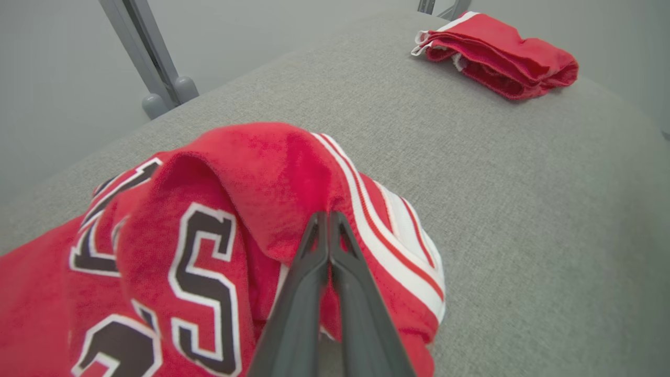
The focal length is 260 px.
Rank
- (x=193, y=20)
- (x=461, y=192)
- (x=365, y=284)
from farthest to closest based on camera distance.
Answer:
(x=193, y=20) → (x=461, y=192) → (x=365, y=284)

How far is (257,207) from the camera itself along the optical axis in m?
0.091

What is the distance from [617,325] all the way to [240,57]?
0.706m

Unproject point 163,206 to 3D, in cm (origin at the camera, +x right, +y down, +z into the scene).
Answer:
(-5.5, 0.7, 8.3)

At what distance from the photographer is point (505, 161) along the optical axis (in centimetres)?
23.3

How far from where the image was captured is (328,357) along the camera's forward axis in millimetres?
132

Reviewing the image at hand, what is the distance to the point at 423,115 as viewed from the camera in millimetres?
264

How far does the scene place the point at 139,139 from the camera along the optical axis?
9.59 inches

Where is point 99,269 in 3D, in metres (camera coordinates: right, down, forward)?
(-0.092, 0.034, 0.098)

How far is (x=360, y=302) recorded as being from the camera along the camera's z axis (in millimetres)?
63

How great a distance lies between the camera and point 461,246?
17.9 centimetres

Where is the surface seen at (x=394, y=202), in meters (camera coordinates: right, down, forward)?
(0.031, 0.010, 0.136)

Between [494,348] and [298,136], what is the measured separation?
6.34 inches

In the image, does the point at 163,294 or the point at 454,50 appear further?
the point at 454,50

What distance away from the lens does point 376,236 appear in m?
0.109

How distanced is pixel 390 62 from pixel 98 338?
367mm

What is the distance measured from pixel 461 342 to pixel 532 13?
85.5cm

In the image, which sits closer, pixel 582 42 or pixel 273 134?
pixel 273 134

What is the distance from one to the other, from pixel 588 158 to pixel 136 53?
0.651 m

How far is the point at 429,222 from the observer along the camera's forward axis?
0.188 m

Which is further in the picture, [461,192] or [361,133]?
[361,133]

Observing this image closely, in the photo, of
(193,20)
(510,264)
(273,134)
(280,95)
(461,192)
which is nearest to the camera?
(273,134)

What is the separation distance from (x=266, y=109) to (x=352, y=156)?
0.109 metres
